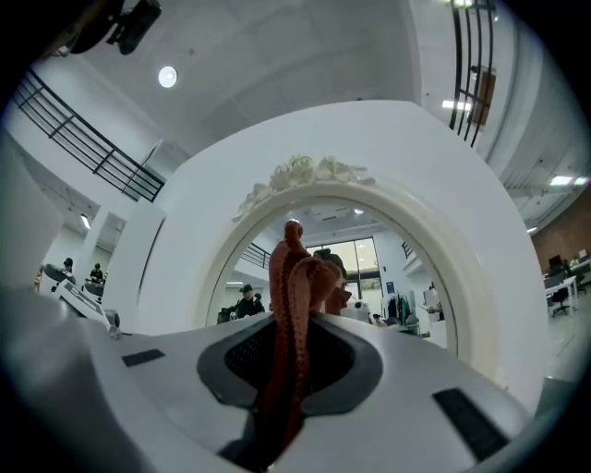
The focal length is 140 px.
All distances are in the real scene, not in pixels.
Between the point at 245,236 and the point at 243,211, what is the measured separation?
0.058 metres

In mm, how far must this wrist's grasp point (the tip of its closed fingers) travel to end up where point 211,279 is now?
261

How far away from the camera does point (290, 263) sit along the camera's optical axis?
98 millimetres

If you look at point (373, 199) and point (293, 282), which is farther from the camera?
point (373, 199)

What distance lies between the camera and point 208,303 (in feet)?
0.905

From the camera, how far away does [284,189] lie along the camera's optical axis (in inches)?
10.95

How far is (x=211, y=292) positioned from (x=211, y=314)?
53mm

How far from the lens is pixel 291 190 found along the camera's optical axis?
10.80 inches

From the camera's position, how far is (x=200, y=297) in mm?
265

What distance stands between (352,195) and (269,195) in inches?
6.56

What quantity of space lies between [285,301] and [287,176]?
0.813 feet

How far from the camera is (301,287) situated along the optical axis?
9.1 cm

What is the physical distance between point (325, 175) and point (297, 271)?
0.206 meters

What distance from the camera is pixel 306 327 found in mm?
86

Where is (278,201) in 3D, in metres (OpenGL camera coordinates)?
(-0.036, 0.081, -0.295)

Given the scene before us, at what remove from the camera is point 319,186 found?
0.249m

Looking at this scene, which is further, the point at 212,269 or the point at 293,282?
the point at 212,269

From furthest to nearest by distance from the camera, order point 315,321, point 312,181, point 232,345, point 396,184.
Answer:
point 312,181
point 396,184
point 315,321
point 232,345

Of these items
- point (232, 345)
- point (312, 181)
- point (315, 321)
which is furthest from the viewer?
point (312, 181)

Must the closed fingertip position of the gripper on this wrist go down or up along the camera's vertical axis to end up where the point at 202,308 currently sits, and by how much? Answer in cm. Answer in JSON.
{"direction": "down", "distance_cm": 10.2}

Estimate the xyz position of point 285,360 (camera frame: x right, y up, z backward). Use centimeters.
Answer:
(-0.7, -8.4, -7.9)

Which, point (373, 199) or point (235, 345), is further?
point (373, 199)

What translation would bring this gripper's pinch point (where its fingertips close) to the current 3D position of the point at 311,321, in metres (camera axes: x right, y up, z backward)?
(0.018, -0.003, 0.019)

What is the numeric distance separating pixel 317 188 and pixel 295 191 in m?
0.046

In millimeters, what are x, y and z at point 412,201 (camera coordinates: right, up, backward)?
(165, 53, -160)

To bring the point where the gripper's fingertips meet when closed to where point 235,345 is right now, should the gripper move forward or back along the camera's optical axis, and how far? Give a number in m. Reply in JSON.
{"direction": "back", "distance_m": 0.052}

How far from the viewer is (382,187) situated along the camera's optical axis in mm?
187
